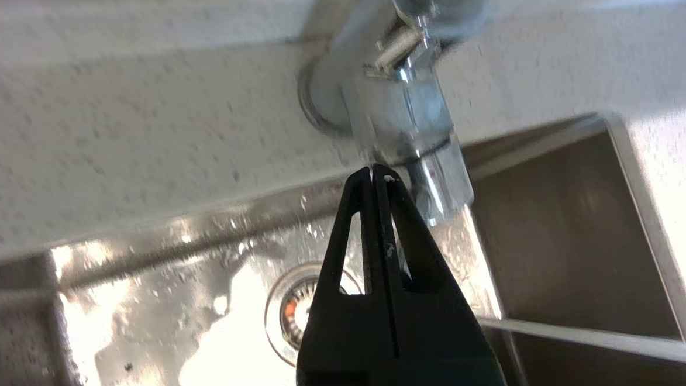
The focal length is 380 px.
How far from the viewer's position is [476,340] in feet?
0.240

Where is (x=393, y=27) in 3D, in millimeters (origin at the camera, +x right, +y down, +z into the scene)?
(19, -61, 139)

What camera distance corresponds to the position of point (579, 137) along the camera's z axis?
0.344 metres

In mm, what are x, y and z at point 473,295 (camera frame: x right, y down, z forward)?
(165, 129, 479)

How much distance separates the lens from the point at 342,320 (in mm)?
78

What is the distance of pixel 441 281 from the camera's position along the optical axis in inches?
3.39

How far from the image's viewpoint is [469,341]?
0.073 metres

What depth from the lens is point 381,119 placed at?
159 mm

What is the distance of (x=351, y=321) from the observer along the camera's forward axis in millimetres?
78

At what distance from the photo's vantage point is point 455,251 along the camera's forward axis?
481 mm

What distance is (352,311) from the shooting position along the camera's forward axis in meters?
0.080

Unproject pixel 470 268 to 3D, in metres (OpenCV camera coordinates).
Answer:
(0.162, 0.096, 0.482)
